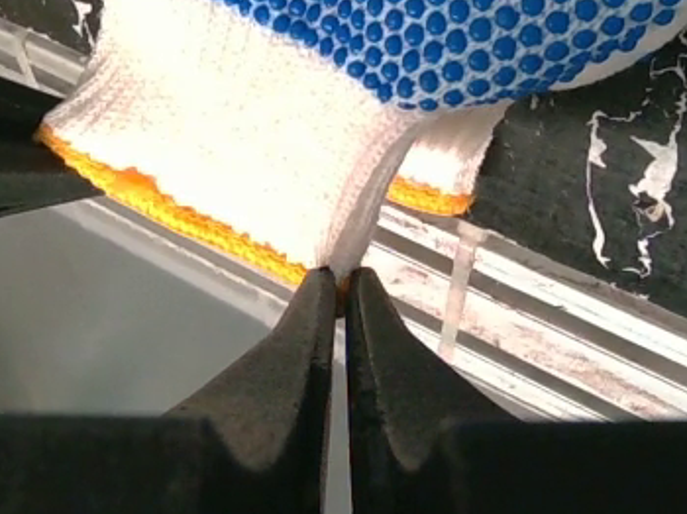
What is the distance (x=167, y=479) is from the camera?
1.28 inches

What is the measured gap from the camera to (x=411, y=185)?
16.4 cm

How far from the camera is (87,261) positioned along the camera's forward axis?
0.347 meters

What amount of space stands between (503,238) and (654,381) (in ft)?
0.181

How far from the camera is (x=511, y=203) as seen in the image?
0.180 meters

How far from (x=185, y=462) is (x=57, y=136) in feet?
0.445

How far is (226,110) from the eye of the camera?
141 millimetres

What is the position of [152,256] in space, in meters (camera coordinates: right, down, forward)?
(-0.075, -0.001, 0.306)

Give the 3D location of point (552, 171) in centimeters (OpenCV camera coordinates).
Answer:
(4.6, -1.9, 16.6)

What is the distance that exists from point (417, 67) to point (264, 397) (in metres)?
0.059

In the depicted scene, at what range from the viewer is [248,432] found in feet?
0.240

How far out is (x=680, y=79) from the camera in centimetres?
13.4

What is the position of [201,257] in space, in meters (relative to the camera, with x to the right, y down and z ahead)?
(-0.052, 0.000, 0.283)

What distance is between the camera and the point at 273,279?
0.880 ft

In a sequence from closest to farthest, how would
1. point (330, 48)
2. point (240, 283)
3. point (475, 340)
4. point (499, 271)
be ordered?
point (330, 48), point (499, 271), point (475, 340), point (240, 283)

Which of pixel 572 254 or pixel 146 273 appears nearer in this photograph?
pixel 572 254

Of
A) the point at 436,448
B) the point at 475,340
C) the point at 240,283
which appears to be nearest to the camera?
the point at 436,448

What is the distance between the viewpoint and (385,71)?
0.121 m

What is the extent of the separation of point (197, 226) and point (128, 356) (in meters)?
0.276

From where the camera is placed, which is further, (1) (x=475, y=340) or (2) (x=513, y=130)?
(1) (x=475, y=340)

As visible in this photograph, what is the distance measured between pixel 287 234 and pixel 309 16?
4.2 centimetres

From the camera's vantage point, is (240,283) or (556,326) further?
(240,283)
